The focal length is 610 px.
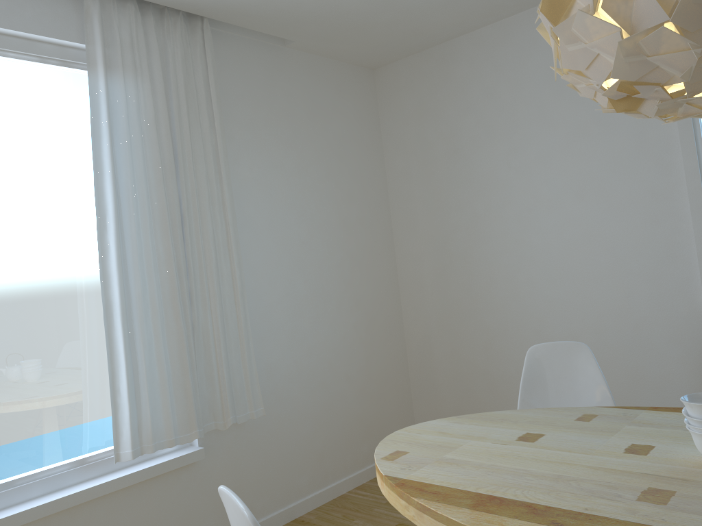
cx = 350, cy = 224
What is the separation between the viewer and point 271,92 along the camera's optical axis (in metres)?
3.57

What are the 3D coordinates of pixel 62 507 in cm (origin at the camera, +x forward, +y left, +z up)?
(240, 114, -112)

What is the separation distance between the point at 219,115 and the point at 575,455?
91.6 inches

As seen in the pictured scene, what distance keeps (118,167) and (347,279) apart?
1621 millimetres

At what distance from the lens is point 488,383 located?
12.4ft

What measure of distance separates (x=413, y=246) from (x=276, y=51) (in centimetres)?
156

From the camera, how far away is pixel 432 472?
170cm

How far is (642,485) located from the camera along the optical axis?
145cm

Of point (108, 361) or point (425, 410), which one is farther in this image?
point (425, 410)

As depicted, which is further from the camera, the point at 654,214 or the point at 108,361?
the point at 654,214

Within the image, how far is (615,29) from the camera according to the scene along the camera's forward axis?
1.30 meters

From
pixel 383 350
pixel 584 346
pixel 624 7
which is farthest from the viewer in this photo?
pixel 383 350

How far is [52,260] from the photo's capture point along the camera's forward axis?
8.62 ft

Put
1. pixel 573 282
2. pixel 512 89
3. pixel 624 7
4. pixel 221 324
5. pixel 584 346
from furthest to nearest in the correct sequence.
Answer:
pixel 512 89
pixel 573 282
pixel 221 324
pixel 584 346
pixel 624 7

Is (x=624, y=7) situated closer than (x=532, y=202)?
Yes

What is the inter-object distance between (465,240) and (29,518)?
2.70m

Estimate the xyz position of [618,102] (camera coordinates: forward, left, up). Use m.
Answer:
(1.46, -0.64, 0.30)

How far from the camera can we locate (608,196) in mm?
3270

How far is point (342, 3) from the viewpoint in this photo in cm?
319

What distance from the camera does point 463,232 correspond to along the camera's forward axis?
3.87 m

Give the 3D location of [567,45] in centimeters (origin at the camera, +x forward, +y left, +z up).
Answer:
(144, -51, 42)

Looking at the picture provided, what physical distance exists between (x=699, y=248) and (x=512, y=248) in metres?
1.01

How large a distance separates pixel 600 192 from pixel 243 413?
2.22 m
